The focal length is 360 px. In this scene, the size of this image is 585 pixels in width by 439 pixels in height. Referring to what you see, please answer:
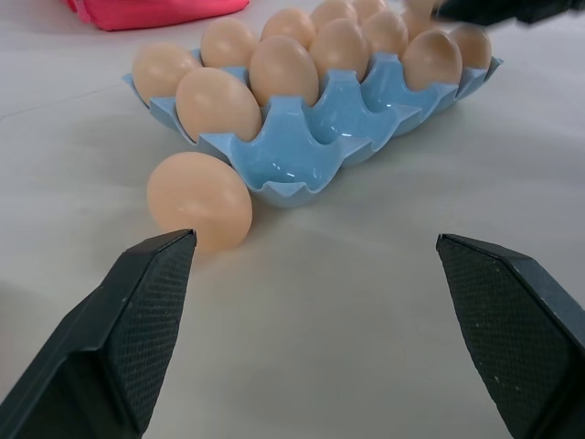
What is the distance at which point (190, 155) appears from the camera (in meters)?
0.155

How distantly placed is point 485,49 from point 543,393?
0.274 metres

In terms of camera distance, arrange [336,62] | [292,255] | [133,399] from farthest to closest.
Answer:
[336,62], [292,255], [133,399]

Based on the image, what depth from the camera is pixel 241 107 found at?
18.5 cm

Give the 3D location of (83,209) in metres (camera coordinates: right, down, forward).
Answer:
(-0.105, -0.006, 0.180)

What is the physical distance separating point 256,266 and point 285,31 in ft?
0.577

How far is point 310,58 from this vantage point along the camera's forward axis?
0.708 ft

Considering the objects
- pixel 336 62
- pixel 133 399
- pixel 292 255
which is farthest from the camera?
pixel 336 62

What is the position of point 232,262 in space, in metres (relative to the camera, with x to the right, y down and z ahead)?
(-0.026, 0.018, 0.161)

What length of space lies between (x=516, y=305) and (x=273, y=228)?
12.2 centimetres

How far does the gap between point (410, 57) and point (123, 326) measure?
10.15 inches

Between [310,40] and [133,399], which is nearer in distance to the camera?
[133,399]

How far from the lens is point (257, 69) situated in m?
0.212

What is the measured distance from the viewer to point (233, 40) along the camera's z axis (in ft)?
0.758

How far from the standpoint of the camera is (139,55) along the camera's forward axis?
20.7 cm

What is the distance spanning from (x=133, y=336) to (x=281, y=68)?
182mm

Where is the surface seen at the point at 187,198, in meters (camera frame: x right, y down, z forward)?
(-0.042, -0.009, 0.145)

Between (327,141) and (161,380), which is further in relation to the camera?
(327,141)

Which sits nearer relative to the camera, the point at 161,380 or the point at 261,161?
the point at 161,380

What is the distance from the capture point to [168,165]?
0.152 m

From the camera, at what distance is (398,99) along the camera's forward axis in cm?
24.1

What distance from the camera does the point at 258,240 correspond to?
17.2 cm

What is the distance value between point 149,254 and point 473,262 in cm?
7.4
